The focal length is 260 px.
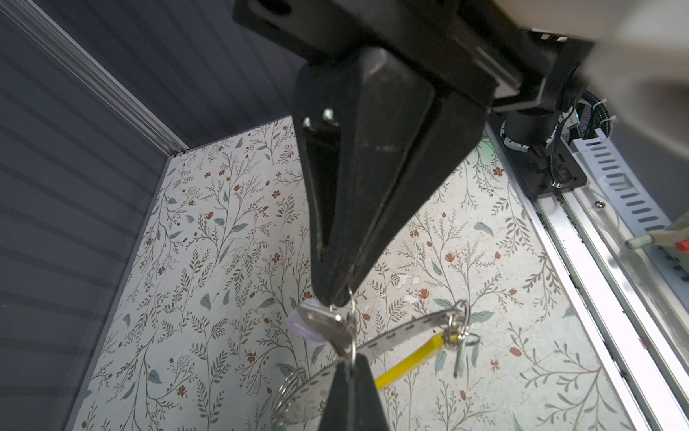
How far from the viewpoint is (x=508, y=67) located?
0.089 m

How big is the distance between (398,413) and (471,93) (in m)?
0.315

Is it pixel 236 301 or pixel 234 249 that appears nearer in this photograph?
pixel 236 301

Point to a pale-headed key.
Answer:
(306, 321)

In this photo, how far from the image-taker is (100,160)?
57.7 cm

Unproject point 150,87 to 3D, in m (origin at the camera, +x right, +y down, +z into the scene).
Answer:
(-0.448, -0.276, 0.630)

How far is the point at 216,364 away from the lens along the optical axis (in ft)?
1.255

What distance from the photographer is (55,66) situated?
1.759ft

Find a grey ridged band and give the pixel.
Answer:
(402, 331)

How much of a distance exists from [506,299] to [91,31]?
2.757 ft

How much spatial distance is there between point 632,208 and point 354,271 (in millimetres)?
401

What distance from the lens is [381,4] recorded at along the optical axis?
0.060m

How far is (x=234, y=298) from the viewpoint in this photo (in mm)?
428

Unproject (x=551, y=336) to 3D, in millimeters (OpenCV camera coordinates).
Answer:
(220, 120, 274)

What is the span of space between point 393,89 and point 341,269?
5.4 centimetres

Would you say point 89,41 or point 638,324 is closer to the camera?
point 638,324

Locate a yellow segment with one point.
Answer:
(408, 361)

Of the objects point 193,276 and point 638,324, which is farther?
point 193,276

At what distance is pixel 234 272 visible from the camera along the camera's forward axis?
0.453 m

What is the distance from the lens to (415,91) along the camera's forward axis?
7.0 centimetres
